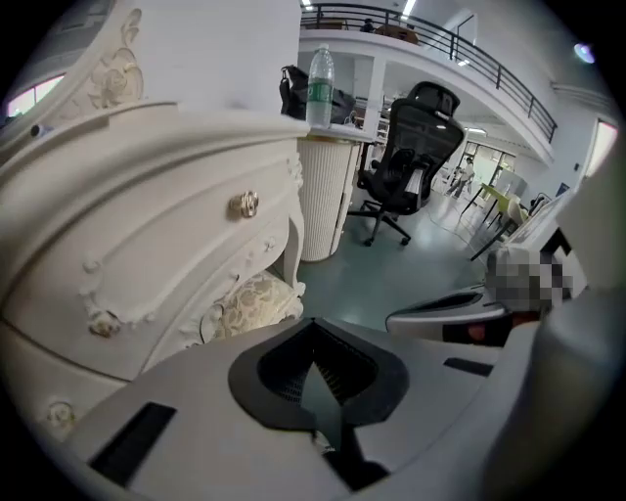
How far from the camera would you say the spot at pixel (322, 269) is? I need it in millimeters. 922 millimeters.
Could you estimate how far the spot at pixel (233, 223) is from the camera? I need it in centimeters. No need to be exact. 16 centimeters.
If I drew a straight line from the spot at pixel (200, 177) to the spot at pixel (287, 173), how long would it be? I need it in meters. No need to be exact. 0.18 meters.
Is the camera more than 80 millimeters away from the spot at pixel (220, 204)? Yes.
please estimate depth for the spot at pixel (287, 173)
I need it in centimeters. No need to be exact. 25 centimeters.
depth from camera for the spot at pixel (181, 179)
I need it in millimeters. 88 millimeters.
